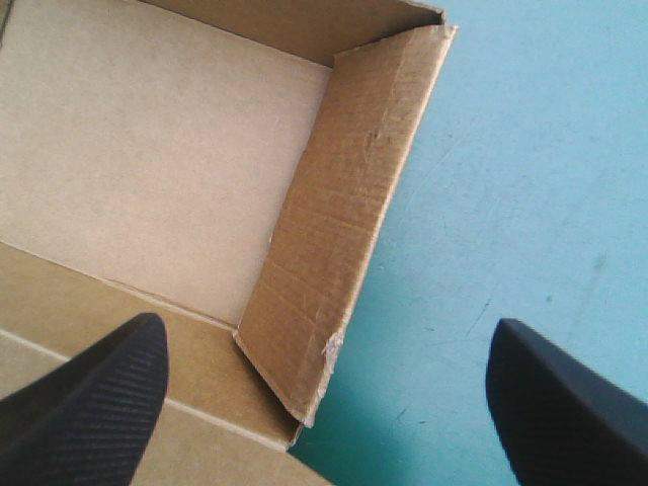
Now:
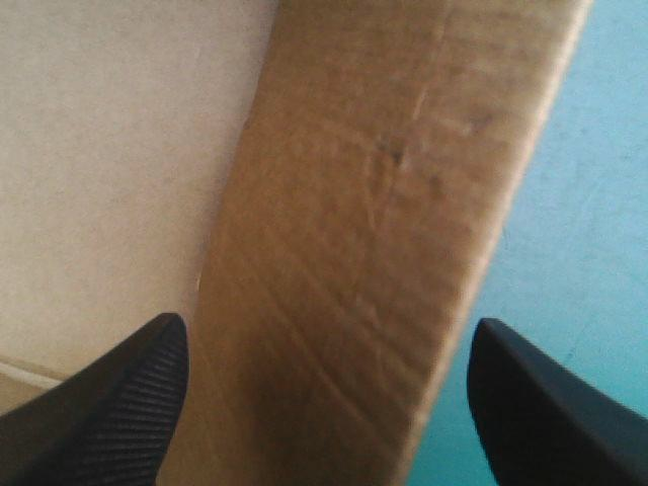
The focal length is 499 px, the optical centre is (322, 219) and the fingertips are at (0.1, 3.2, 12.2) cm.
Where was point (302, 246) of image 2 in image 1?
[335, 184]
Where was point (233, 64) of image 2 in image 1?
[295, 127]
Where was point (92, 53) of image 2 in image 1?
[221, 119]
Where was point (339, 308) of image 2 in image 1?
[351, 196]
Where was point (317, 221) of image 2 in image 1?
[342, 171]
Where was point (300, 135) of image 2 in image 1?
[335, 143]
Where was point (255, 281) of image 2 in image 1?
[309, 215]
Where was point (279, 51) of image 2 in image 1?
[325, 113]
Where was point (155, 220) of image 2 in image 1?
[245, 211]
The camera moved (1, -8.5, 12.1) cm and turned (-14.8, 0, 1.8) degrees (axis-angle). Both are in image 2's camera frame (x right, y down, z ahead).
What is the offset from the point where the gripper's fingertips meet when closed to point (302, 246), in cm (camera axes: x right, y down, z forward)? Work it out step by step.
In image 1: (335, 184)
Lens distortion: small
Corrected for the turn = (335, 184) rotated by (14.8, 0, -1.8) degrees = (332, 49)
Disparity in y = 49 - 246 = -197 px
Pixels from centre = 49 - 219 = -170 px
Depth = (focal length · move down - pixels from centre · move ahead) / disparity = (499 · (-8.5) - (-170) · 12.1) / (-197) = (-4241.5 - (-2057)) / (-197) = -2184.5 / (-197) = 11.1 cm
Right of the camera = (x - centre x) · depth / focal length = (302 - 322) · 11.1 / 499 = -0.4 cm
Down from the camera = (y - centre y) · depth / focal length = (246 - 219) · 11.1 / 499 = 0.6 cm
From the fingertips = (right, down, depth) - fingertips = (-0.4, 0.6, 11.1) - (0.1, 3.2, 12.2) = (-0.5, -2.6, -1.1) cm
Between the fingers? no
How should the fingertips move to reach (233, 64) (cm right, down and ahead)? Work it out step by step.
In image 1: (295, 127)
Lens distortion: small
Corrected for the turn = (295, 127) rotated by (14.8, 0, -1.8) degrees = (287, -15)
Disparity in y = -15 - 64 = -79 px
Pixels from centre = -15 - 219 = -234 px
Depth = (focal length · move down - pixels from centre · move ahead) / disparity = (499 · (-8.5) - (-234) · 12.1) / (-79) = (-4241.5 - (-2831.4)) / (-79) = -1410.1 / (-79) = 17.8 cm
Right of the camera = (x - centre x) · depth / focal length = (233 - 322) · 17.8 / 499 = -3.2 cm
Down from the camera = (y - centre y) · depth / focal length = (64 - 219) · 17.8 / 499 = -5.5 cm
From the fingertips = (right, down, depth) - fingertips = (-3.2, -5.5, 17.8) - (0.1, 3.2, 12.2) = (-3.3, -8.7, 5.6) cm
Between the fingers? no
